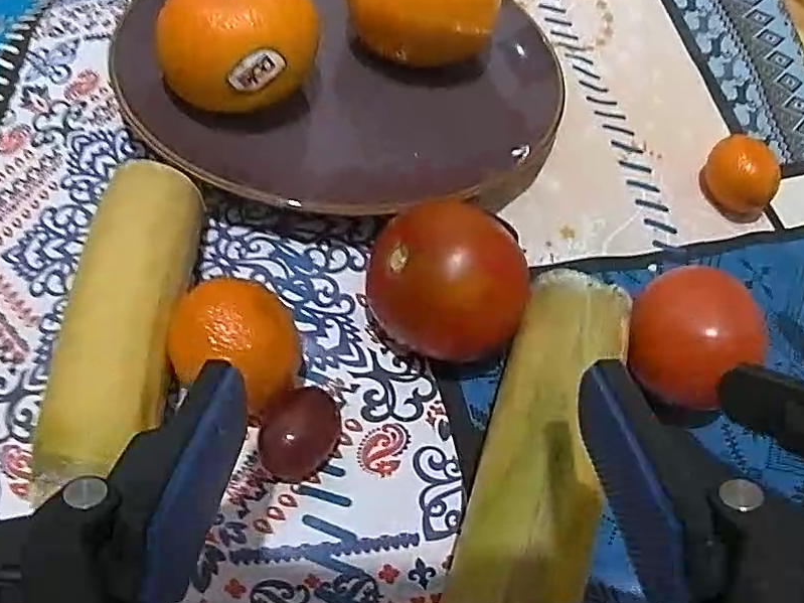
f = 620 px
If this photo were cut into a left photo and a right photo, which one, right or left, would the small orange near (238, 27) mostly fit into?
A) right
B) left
B
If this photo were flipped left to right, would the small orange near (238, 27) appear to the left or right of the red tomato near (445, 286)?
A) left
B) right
B
